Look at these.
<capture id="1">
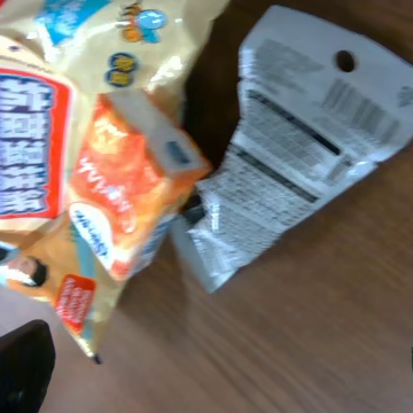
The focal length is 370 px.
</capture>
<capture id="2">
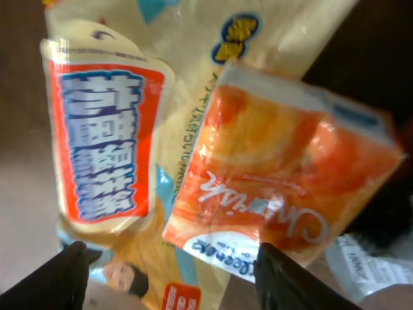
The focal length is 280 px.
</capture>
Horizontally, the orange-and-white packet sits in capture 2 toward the right.
